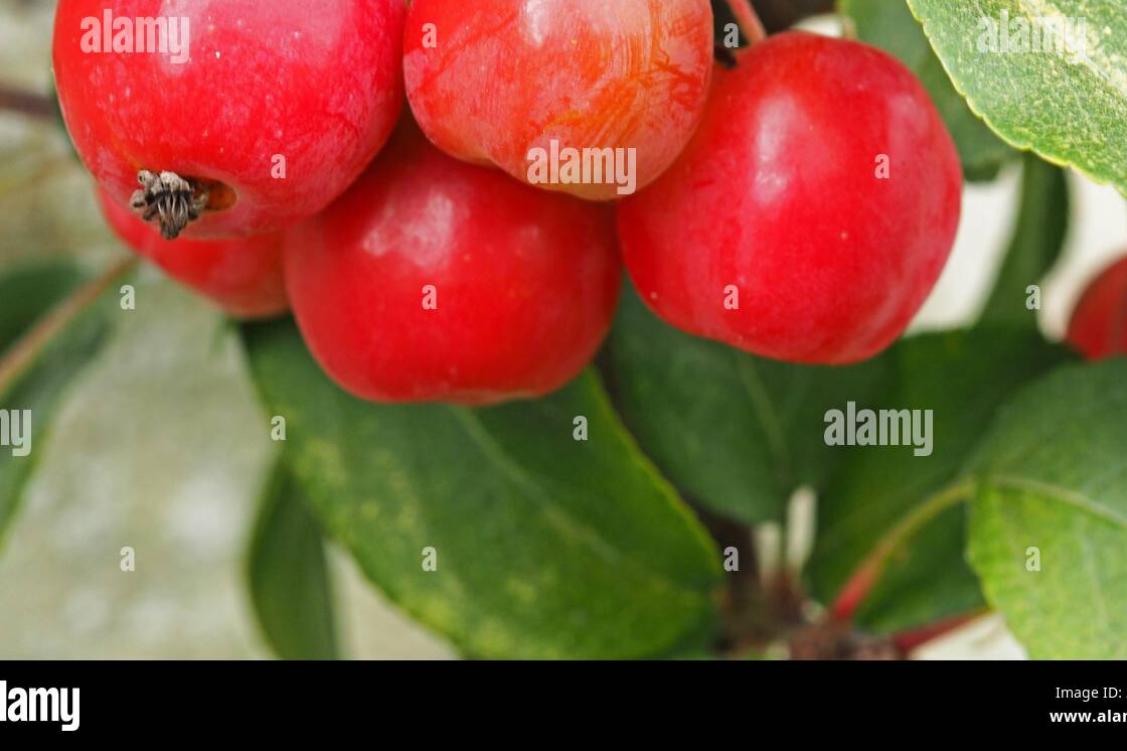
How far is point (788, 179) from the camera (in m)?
0.326
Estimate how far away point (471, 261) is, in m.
0.333
